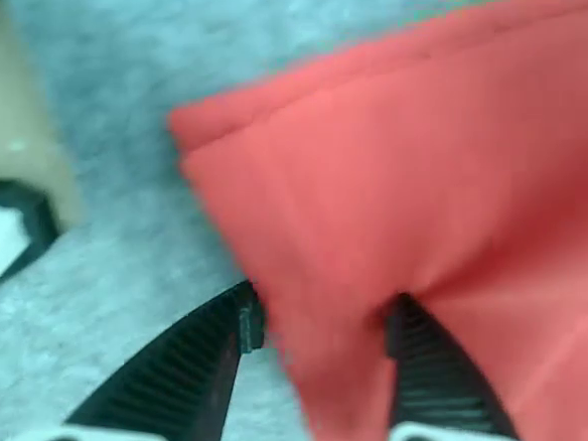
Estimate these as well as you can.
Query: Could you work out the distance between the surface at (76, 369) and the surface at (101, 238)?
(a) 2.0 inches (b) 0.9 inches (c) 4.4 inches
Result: a
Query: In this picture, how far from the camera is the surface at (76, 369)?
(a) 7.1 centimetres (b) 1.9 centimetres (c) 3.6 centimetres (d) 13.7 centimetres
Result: d
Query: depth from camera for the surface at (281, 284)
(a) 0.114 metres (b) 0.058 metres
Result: a
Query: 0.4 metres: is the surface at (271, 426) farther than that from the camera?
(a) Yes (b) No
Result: b
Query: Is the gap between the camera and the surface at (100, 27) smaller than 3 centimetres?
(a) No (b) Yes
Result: a
